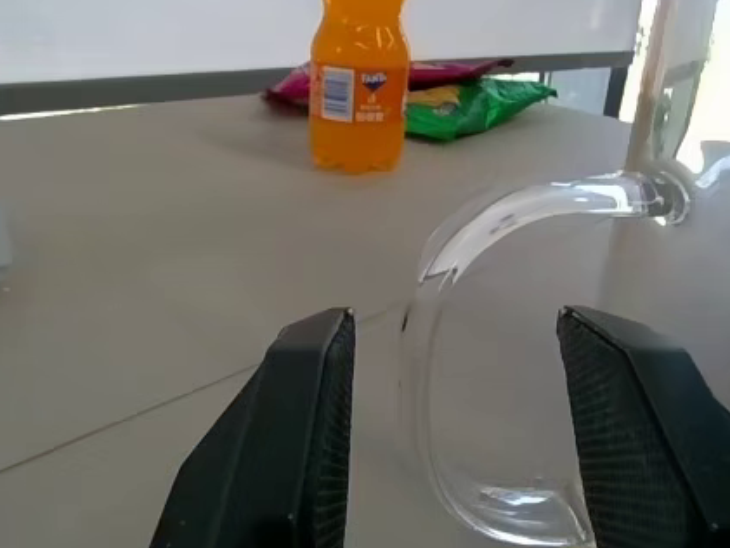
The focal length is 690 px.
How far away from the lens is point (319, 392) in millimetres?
75

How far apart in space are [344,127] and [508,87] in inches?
10.14

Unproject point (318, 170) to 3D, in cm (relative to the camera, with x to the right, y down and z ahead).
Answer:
(-3.1, -6.9, 46.0)

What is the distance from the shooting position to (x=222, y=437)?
0.071m

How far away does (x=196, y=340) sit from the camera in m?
0.243

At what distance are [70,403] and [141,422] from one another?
2.5 cm

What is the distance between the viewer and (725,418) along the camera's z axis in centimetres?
6.6

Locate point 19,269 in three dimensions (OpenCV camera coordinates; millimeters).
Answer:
(-145, -2, 291)

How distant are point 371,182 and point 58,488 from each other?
0.986 ft

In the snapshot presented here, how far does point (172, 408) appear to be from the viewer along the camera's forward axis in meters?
0.206

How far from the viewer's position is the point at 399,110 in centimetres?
44.7

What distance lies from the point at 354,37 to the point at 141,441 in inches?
12.06

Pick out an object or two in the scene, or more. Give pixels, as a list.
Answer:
- clear handle [510,226]

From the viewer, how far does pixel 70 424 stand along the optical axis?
0.197m

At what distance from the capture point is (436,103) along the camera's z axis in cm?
56.5
